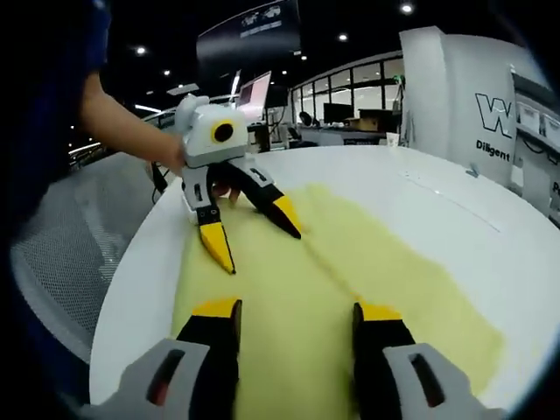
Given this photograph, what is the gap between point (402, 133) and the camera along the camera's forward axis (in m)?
1.972

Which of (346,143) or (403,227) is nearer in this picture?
(403,227)

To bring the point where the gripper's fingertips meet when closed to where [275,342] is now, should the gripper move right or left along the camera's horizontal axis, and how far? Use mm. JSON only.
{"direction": "left", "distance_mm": 22}

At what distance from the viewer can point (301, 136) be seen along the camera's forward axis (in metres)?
3.050

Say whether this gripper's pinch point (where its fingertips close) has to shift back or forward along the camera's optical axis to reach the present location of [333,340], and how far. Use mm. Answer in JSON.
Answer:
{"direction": "back", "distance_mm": 30}

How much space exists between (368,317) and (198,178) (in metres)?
0.200

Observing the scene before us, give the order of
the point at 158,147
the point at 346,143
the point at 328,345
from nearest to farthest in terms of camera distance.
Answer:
1. the point at 328,345
2. the point at 158,147
3. the point at 346,143

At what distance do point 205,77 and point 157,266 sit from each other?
5601mm

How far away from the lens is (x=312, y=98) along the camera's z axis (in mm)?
4886

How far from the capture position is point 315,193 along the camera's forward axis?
0.288m

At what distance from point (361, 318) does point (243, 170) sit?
0.632 ft

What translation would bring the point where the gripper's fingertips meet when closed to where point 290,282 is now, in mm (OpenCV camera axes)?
(-12, -4, 17)

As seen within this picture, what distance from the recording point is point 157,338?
91 mm

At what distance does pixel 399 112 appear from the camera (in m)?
1.899

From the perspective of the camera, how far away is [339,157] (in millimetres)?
578

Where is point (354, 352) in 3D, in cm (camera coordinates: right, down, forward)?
(3.9, 8.1, 8.7)

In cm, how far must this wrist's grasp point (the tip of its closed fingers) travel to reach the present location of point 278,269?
3.9

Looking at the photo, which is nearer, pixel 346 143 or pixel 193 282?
pixel 193 282

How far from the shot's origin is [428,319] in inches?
3.71

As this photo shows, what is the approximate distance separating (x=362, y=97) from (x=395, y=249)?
4535 millimetres

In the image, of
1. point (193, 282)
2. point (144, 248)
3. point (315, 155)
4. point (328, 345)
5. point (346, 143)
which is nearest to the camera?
point (328, 345)

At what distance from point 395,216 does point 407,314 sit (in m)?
0.156

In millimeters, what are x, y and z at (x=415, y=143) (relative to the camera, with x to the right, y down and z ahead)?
(1709, -1056, 1979)

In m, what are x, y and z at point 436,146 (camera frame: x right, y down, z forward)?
(1.866, -0.941, 1.704)

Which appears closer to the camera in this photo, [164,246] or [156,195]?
[164,246]

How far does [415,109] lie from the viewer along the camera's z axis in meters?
1.760

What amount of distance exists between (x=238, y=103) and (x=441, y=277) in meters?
1.136
